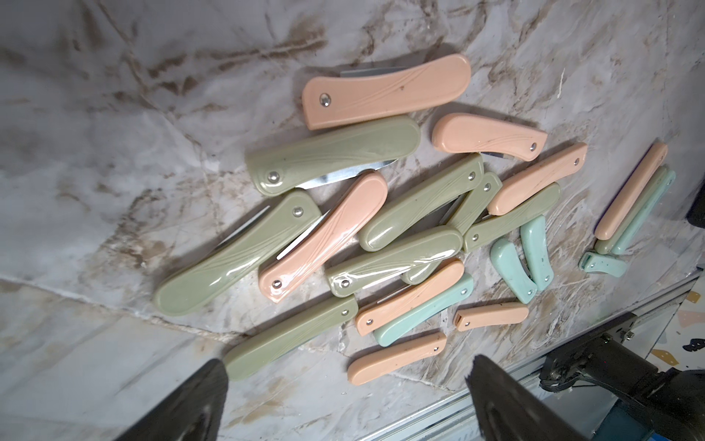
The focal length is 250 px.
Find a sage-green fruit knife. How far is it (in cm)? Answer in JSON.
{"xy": [255, 242], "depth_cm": 13.5}
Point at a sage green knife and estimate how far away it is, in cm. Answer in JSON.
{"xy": [451, 182], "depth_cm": 16.6}
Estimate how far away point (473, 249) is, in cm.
20.0
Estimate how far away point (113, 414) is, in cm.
15.4
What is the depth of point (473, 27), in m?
0.143
